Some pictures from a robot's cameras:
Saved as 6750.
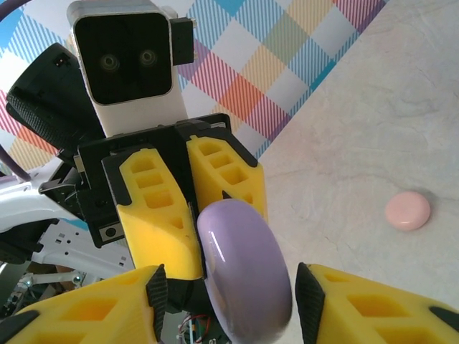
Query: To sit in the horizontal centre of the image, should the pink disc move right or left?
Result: left
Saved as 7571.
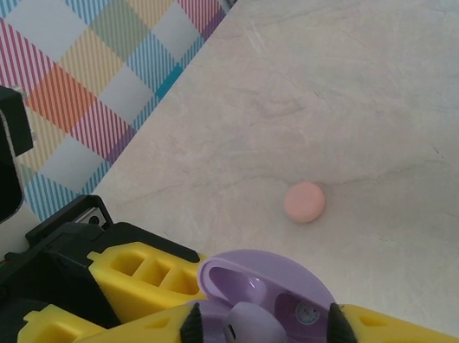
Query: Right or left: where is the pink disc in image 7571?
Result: right
